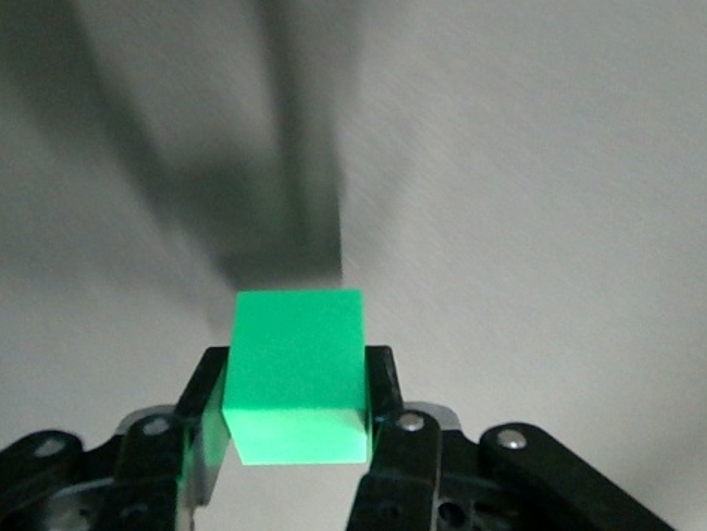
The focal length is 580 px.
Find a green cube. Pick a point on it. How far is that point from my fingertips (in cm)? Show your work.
Where the fingertips would meet: pixel (300, 405), depth ~ 16.4 cm
Green cube: pixel (296, 374), depth ~ 13.8 cm
Ahead = object depth - fingertip depth = 13.8 - 16.4 = -2.6 cm
Right of the fingertips ~ 0.1 cm
Down from the fingertips ~ -1.7 cm
Distance = sqrt(ahead**2 + right**2 + down**2) = sqrt((-2.6)**2 + 0.1**2 + (-1.7)**2) = 3.1 cm
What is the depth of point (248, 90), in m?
0.132
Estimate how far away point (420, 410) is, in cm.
12.2
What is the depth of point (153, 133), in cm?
13.8
